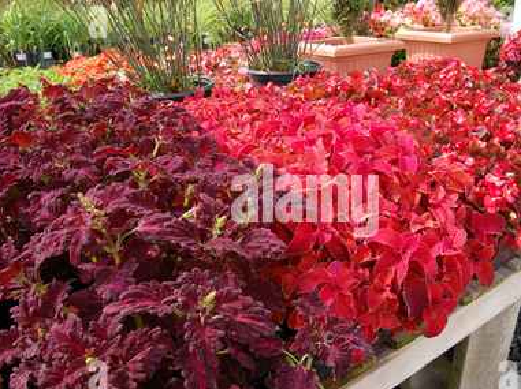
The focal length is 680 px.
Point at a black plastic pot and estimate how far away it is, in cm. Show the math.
Pixel: (283, 74)
Edges: (252, 79), (322, 67)
Apparent span = √((322 − 252)² + (79 − 67)²) = 71 px
Actual span ≈ 22.8 cm
Distance = focal length × actual span ÷ apparent span = 680 × 22.8 ÷ 71 = 218.4 cm
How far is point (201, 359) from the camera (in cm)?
81.9
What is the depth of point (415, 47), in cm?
310.5
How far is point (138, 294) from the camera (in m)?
0.85
